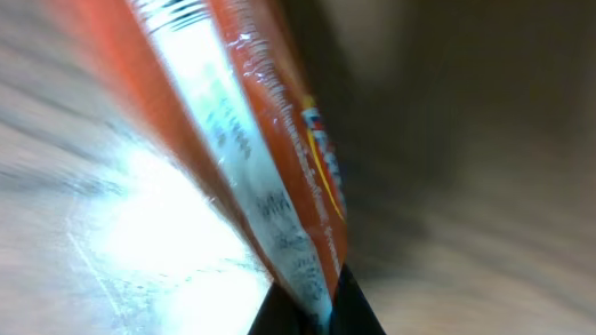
Input: What is the Euclidean distance between point (313, 21) and point (265, 56), in mm? Reply in plain English.
Output: As the crow flies, point (313, 21) to point (265, 56) is 17 millimetres.
Input: What is the Euclidean distance between point (554, 53) and point (136, 66), in mm? Reply in plain English.
Output: As the crow flies, point (554, 53) to point (136, 66) is 114 millimetres.
Input: What is the Euclidean distance between point (146, 28) and point (391, 55), in mm? Reply in plain English.
Output: As the crow flies, point (146, 28) to point (391, 55) is 64 millimetres.
Input: At what distance from the camera does point (265, 56) appear, in mm? Reply in plain English.
Output: From the lens, point (265, 56) is about 92 millimetres away.
Input: Estimate the distance between the camera and point (391, 55). In mm, please. Reply in plain English.
Output: Relative to the camera, point (391, 55) sits at a depth of 100 millimetres.
Input: Which of point (466, 254) and point (136, 66) is at the greater distance from the camera? Reply in plain English.
Output: For point (466, 254) versus point (136, 66), the deeper object is point (466, 254).
